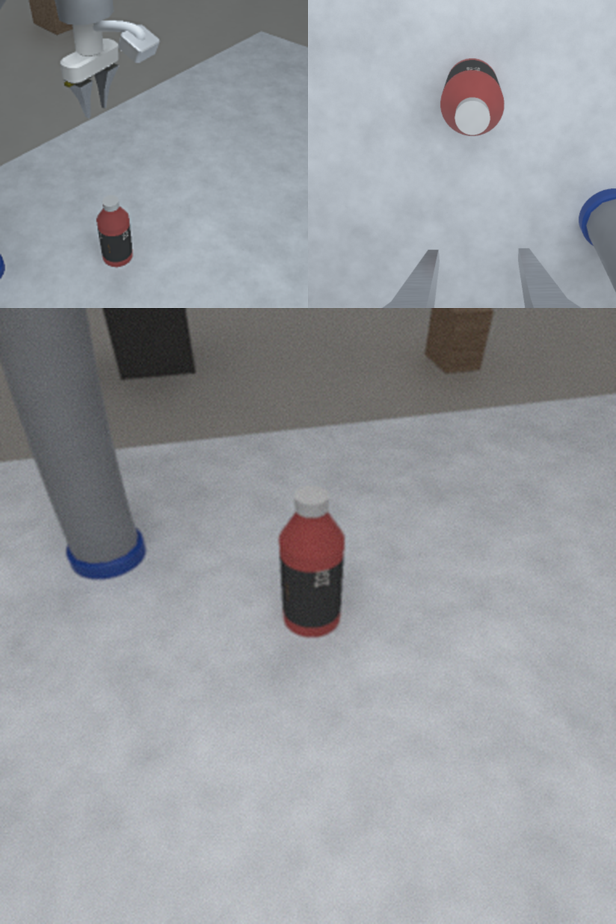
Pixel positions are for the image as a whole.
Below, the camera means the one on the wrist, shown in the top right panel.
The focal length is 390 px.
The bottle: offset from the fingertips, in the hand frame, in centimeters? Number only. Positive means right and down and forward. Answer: (-0.4, -2.6, +20.1)
